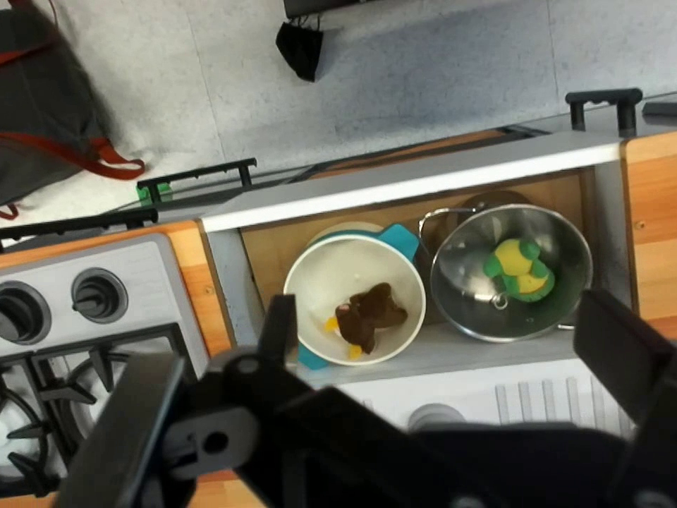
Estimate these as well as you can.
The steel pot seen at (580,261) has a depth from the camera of 43.8cm.
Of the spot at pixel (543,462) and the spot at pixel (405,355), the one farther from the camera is the spot at pixel (405,355).
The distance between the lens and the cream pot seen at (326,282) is 50.3cm.
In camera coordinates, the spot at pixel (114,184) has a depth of 112.7cm.
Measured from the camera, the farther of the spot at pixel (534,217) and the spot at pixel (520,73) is the spot at pixel (520,73).
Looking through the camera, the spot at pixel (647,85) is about 90.0cm away.
